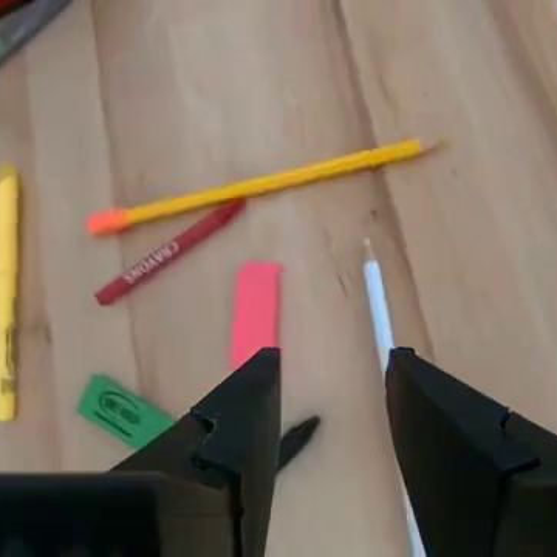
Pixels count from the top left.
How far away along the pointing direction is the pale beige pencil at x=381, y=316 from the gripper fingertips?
approximately 4.1 in
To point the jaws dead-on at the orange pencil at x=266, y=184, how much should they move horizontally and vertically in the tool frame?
left by 0.9 in / up by 0.6 in
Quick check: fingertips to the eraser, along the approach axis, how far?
approximately 4.6 in
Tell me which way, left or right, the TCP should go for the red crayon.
left
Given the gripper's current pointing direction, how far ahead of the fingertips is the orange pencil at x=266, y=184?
approximately 5.7 in
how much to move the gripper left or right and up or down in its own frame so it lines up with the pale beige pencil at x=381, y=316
right by 1.1 in / down by 1.4 in
